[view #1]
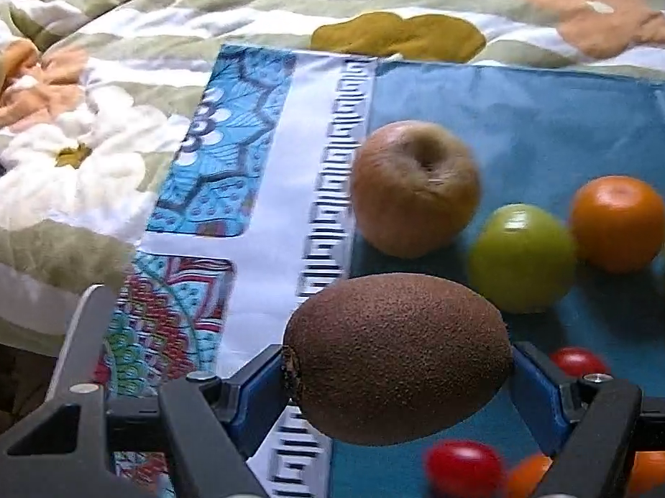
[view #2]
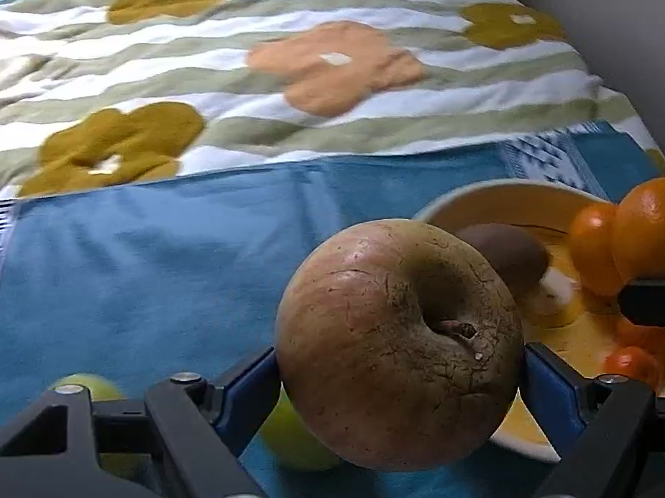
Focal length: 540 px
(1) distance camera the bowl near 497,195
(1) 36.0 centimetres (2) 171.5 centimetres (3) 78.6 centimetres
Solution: (1) 36.0 centimetres
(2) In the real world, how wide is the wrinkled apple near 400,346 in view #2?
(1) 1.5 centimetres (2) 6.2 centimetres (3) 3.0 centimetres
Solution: (2) 6.2 centimetres
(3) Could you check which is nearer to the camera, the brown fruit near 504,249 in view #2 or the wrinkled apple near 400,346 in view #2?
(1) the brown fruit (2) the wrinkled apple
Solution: (2) the wrinkled apple
